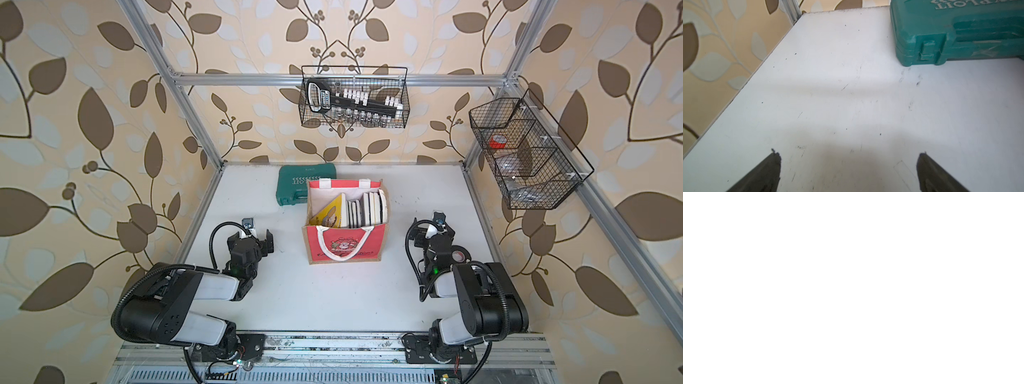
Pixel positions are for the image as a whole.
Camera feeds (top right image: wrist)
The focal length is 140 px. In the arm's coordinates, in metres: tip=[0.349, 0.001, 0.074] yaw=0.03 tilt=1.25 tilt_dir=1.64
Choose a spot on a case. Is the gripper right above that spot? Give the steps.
Case: at (967, 23)
Where the gripper would land: (857, 182)
Error right in the picture ≈ 0.177 m
Error up in the picture ≈ 0.168 m
Picture right, in the arm's axes = (cos(yaw), sin(yaw)) = (cos(0.03), sin(0.03)) = (1.000, 0.030)
Picture up, in the arm's axes = (-sin(yaw), cos(yaw)) = (-0.030, 1.000)
Move = error right × picture right + error up × picture up = 0.177 × (1.000, 0.030) + 0.168 × (-0.030, 1.000) = (0.172, 0.173) m
Goal = tip + move = (0.349, 0.001) + (0.172, 0.173) = (0.521, 0.174) m
Length of the move = √(0.172² + 0.173²) = 0.244 m
Lined up (within 0.02 m)? 0.244 ≥ 0.02, so no
